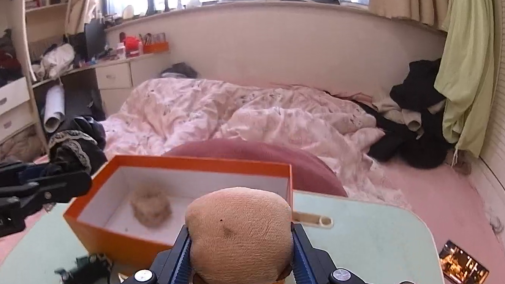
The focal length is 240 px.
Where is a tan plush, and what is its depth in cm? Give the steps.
Location: (238, 227)
Opposite edges: (191, 241), (291, 236)
Size in the image = sqrt((291 - 191)**2 + (241 - 236)**2) = 100 px
Physical size ~ 4.4 cm
Distance from the camera = focal length * physical size / size in the image = 240 * 4.4 / 100 = 10.6 cm
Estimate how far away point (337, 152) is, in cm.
61.4
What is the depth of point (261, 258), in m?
0.092
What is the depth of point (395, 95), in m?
0.926
